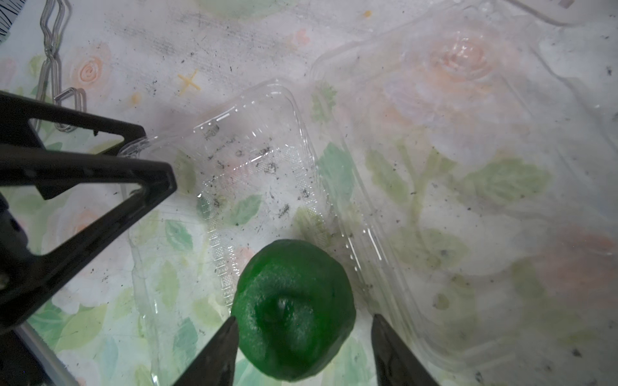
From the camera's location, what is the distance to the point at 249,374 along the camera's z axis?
0.16m

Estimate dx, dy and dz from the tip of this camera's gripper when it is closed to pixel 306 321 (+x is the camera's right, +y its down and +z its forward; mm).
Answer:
(1, 7, 15)

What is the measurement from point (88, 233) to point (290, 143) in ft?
0.44

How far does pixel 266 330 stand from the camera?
4.39 inches

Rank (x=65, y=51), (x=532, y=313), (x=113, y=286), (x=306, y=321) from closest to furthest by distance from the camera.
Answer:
(x=306, y=321) → (x=532, y=313) → (x=113, y=286) → (x=65, y=51)

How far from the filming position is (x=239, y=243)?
0.18 metres

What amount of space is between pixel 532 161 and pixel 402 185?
8.4 cm

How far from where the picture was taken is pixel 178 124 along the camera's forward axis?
209 mm

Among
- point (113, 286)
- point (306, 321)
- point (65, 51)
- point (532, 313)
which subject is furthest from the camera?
point (65, 51)

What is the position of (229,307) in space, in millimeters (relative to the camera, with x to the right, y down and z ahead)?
(-59, 80, 174)

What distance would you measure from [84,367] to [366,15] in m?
0.38

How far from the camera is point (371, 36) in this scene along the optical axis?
182 mm

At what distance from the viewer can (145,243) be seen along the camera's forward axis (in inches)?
7.77

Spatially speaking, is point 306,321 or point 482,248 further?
point 482,248

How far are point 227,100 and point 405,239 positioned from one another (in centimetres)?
18.9

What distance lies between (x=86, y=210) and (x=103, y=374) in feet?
0.47

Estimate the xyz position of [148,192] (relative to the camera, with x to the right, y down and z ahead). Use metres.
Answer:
(-0.080, -0.004, 0.111)

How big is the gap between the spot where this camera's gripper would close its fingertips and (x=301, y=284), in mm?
22

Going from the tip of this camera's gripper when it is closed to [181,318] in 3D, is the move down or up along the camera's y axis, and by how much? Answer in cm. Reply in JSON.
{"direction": "down", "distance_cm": 4.1}

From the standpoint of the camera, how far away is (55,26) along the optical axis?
10.43 inches

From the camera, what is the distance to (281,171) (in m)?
0.18

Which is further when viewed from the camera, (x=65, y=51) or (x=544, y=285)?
(x=65, y=51)

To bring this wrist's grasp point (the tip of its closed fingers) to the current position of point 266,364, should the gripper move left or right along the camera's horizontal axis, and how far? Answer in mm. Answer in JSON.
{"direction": "left", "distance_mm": 19}

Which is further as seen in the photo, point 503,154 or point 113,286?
point 113,286

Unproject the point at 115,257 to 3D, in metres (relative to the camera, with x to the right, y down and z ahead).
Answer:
(-0.176, 0.049, 0.202)

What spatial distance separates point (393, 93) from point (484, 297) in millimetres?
149

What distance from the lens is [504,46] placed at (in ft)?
0.53
